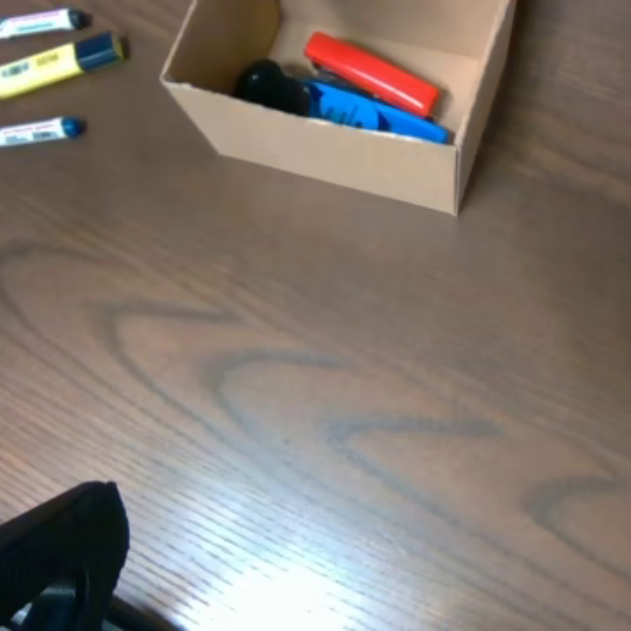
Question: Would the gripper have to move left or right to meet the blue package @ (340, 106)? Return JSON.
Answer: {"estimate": "left"}

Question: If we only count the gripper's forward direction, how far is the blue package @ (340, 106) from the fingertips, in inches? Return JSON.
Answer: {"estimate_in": 14.2}

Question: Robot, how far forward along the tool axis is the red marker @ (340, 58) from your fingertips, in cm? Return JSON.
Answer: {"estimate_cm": 36.9}

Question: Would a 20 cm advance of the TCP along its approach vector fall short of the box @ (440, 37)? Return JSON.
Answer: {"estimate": true}

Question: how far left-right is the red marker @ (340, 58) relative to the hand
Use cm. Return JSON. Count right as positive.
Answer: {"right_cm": -3.6}

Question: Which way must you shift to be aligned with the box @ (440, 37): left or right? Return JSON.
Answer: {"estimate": "right"}

